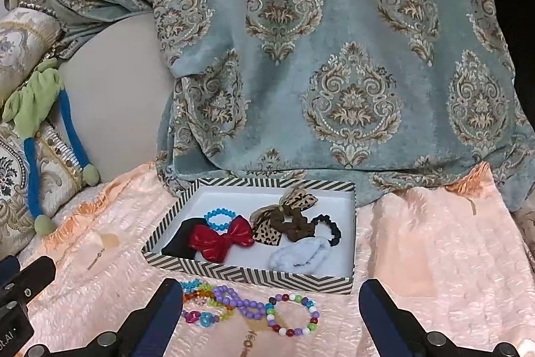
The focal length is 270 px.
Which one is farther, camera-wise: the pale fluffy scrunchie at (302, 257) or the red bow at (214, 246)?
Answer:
the red bow
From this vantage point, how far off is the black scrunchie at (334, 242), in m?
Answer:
0.415 metres
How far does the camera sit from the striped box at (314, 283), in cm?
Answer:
34.2 centimetres
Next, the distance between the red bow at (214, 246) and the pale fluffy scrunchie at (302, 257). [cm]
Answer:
14.9 centimetres
